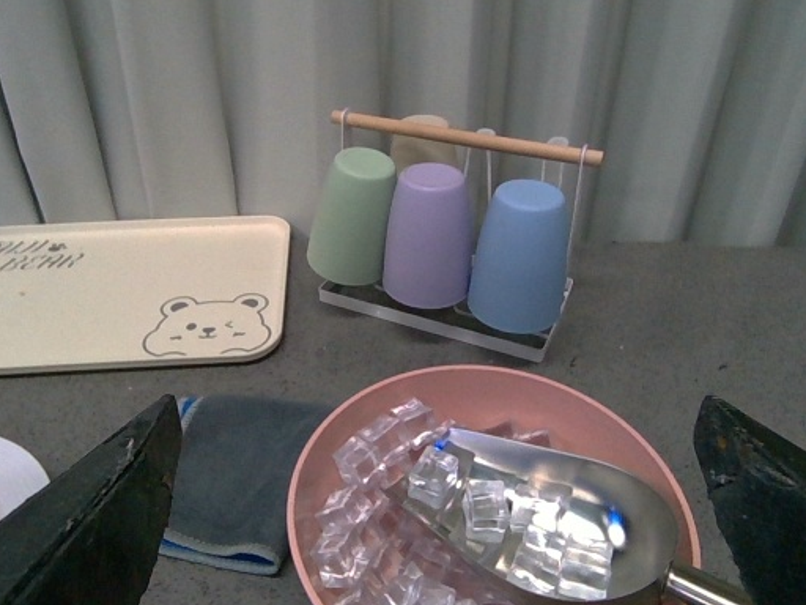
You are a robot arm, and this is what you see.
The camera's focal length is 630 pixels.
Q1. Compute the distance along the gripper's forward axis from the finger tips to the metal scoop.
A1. Roughly 97 mm.

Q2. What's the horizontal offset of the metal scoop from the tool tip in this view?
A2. 114 mm right.

